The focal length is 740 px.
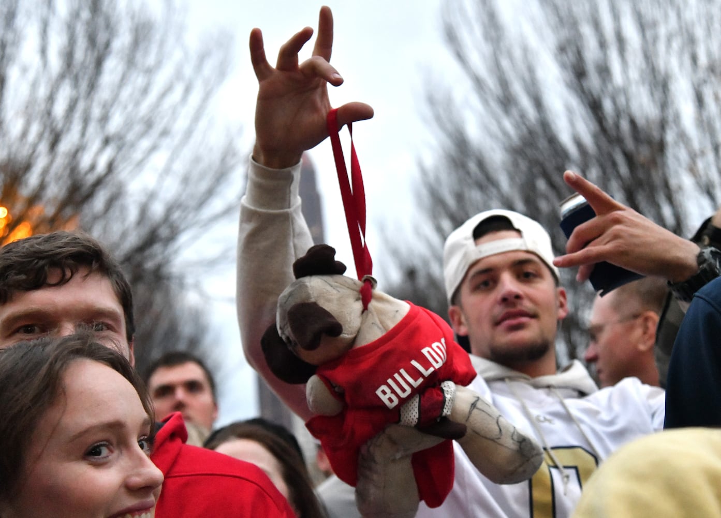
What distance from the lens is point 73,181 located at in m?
8.26

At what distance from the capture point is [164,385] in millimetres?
4887

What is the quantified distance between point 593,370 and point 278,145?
11.8 meters

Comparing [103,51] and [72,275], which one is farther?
[103,51]

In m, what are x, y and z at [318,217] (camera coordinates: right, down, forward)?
(-1.17, -1.13, 20.45)

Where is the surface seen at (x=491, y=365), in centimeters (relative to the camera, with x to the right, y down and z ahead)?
(55, 44, 309)

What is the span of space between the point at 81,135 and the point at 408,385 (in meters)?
7.39

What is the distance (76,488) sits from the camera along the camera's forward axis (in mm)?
1428

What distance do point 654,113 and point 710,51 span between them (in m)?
0.96

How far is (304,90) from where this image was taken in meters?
2.14

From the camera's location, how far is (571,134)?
9.89 m

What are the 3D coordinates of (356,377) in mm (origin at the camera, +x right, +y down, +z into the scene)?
(-10, 275, 1718)

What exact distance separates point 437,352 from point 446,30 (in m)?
10.0

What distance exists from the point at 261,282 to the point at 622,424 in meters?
1.52

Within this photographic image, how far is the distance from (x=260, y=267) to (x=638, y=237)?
45.5 inches

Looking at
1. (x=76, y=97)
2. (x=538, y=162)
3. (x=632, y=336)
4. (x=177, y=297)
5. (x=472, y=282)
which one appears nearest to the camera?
(x=472, y=282)

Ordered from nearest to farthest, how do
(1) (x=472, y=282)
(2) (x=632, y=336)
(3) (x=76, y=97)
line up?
(1) (x=472, y=282)
(2) (x=632, y=336)
(3) (x=76, y=97)

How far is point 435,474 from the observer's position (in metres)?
1.85

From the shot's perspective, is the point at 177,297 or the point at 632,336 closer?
the point at 632,336

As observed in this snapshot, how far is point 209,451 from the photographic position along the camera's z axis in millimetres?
2090

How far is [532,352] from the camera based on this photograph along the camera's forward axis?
303cm

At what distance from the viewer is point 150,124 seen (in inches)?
351

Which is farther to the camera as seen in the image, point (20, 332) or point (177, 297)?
point (177, 297)
